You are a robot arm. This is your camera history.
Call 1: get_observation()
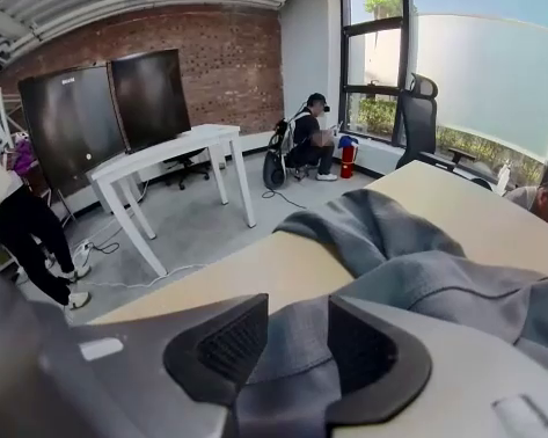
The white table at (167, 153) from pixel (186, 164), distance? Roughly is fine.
About 1.7 m.
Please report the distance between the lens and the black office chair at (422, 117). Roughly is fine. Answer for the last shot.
About 0.9 m.
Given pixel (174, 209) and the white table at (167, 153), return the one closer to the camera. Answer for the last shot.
The white table at (167, 153).
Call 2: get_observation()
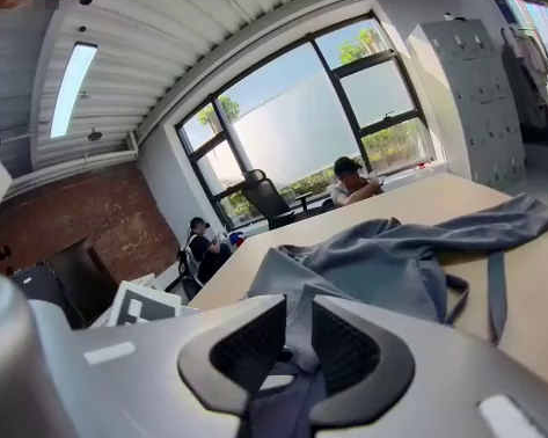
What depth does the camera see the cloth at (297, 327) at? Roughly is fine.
About 0.3 m.
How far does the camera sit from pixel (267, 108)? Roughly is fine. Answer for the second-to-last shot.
About 2.7 m.
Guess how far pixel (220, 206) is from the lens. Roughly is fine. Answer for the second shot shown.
About 3.1 m.
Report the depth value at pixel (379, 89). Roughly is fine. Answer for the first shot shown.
About 1.5 m.
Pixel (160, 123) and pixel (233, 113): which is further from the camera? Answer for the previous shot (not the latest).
Pixel (233, 113).
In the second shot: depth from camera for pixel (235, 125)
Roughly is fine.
About 2.4 m.
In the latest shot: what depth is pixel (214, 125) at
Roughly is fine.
About 2.5 m.
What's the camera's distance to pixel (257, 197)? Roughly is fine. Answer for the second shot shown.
About 1.8 m.
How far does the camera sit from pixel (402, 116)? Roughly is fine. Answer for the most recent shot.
About 1.6 m.
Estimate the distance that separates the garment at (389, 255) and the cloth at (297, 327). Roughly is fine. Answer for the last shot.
About 0.2 m.
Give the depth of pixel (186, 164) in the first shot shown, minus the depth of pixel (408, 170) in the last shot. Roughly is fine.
0.6 m.
